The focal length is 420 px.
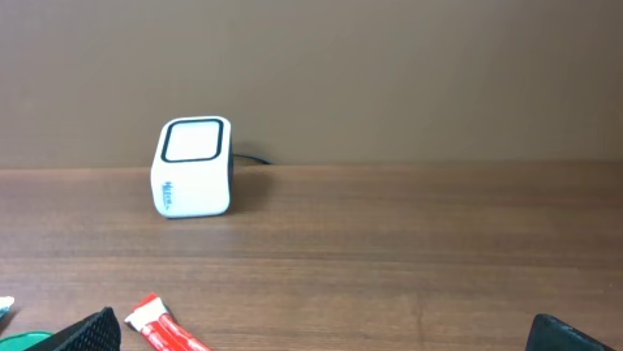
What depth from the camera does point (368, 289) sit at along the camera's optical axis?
384 millimetres

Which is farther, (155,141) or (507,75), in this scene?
(155,141)

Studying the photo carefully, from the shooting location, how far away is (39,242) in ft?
1.573

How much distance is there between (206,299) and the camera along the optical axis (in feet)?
1.254

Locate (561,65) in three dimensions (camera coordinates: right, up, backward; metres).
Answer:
(0.335, 0.147, -0.555)

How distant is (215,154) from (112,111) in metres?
0.218

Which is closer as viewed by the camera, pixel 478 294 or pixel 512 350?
pixel 512 350

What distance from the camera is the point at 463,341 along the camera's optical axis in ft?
1.060

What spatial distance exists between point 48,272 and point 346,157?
1.304 feet

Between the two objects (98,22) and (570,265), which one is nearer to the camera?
(570,265)

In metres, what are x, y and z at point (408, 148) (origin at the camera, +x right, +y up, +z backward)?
(0.144, 0.040, -0.622)

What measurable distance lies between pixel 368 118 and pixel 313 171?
0.361 ft

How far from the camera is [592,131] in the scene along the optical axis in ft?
1.939

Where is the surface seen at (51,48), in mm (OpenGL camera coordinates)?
(-360, 175, -592)

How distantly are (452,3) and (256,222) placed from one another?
36.8 centimetres

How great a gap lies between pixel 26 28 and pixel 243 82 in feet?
0.985

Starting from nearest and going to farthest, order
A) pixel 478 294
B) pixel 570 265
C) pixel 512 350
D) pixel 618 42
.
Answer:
pixel 512 350 < pixel 478 294 < pixel 570 265 < pixel 618 42

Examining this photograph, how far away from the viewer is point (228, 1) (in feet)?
1.803

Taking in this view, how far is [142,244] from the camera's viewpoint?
467 millimetres

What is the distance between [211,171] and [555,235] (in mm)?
389

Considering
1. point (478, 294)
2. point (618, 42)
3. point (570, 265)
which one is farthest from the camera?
point (618, 42)

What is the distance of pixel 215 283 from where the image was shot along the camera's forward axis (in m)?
0.401

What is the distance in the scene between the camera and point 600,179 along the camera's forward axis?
0.552 metres
